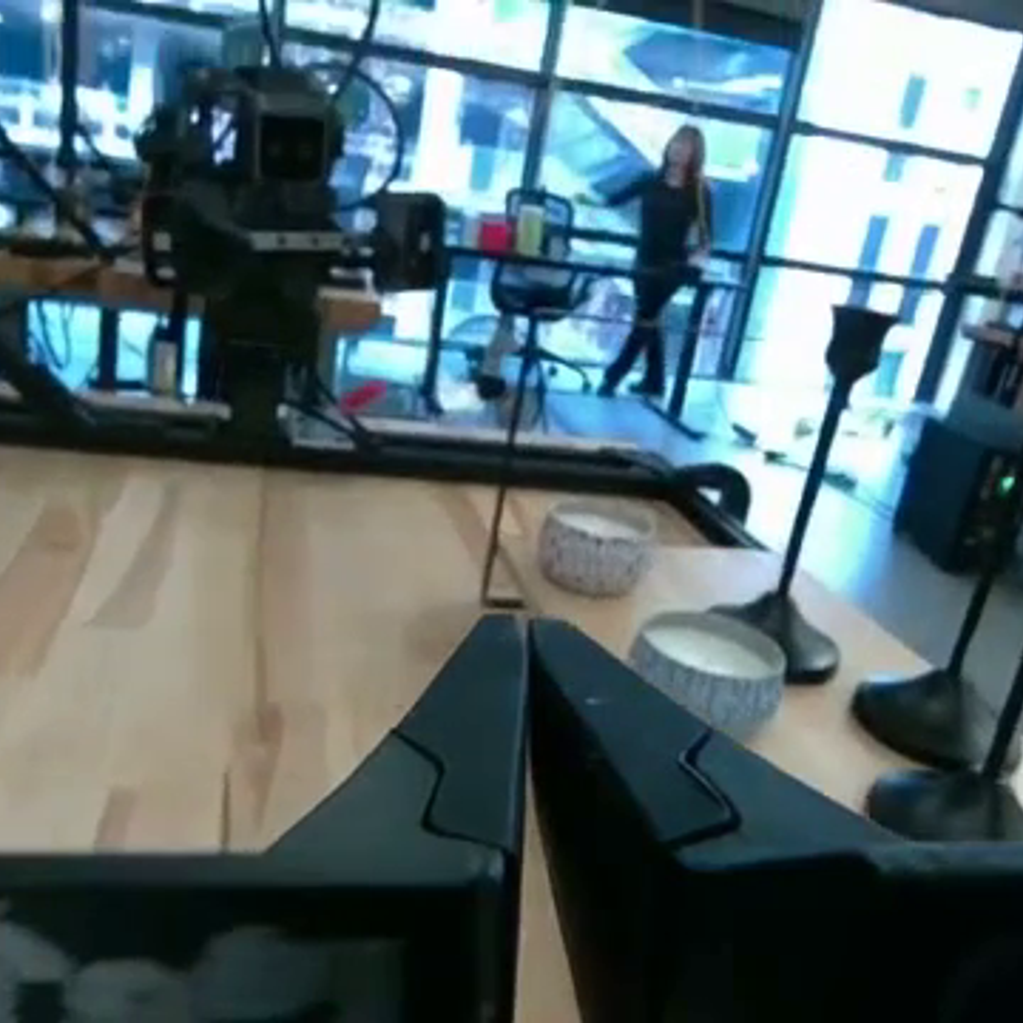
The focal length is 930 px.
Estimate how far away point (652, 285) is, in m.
4.130
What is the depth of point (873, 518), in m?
3.836
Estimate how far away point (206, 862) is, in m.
0.036
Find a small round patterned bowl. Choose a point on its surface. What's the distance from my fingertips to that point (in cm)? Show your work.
Where the fingertips would meet: pixel (547, 669), depth ≈ 10.9 cm
Small round patterned bowl: pixel (595, 541), depth ≈ 47.8 cm
Ahead = object depth − fingertip depth = 47.8 − 10.9 = 36.9 cm
Right of the fingertips ≈ 6.1 cm
Down from the fingertips ≈ -0.3 cm
Distance = √(ahead² + right² + down²) = √(36.9² + 6.1² + (-0.3)²) = 37.4 cm
